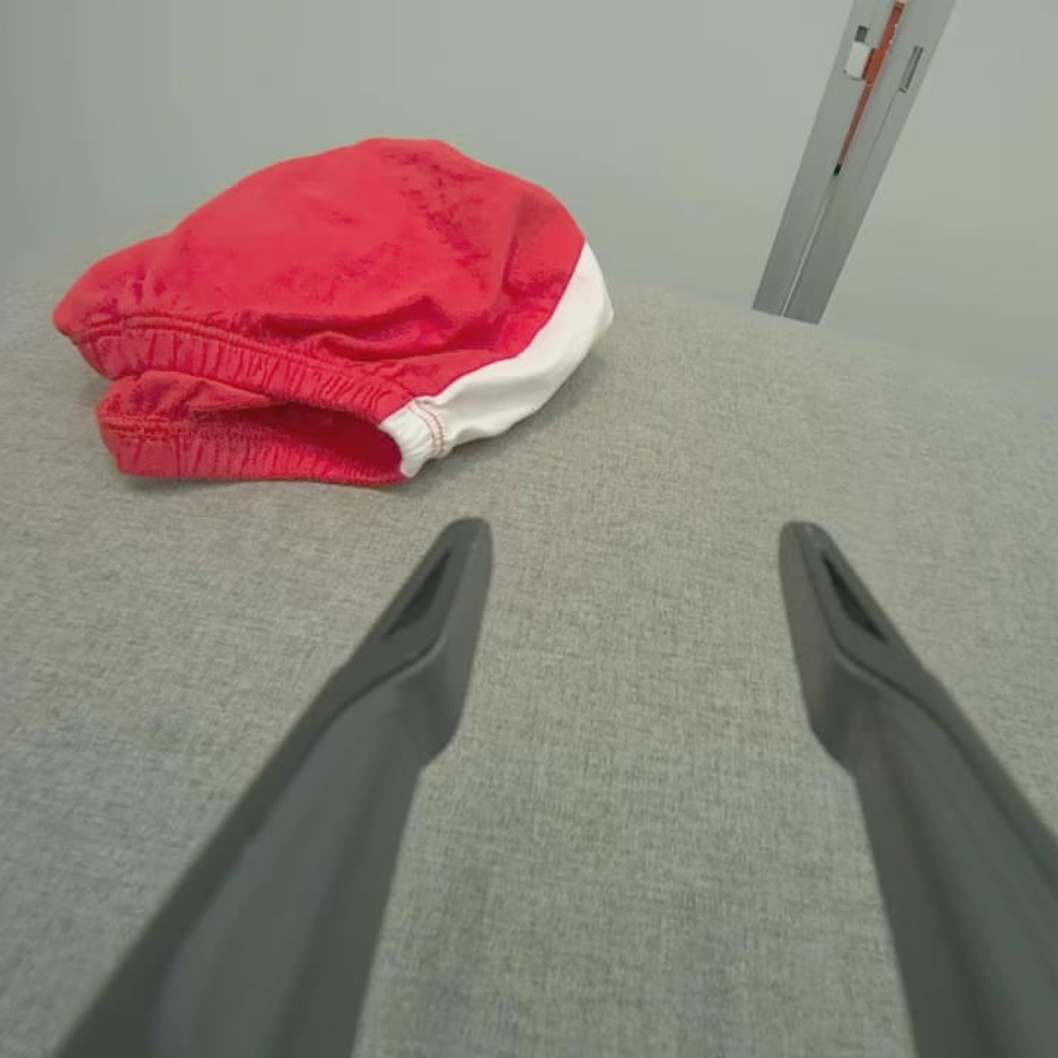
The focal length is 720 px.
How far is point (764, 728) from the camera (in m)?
0.192
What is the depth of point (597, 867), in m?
0.159
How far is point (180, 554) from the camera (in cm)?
19.8
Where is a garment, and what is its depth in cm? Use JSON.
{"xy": [362, 310], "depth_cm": 23.5}
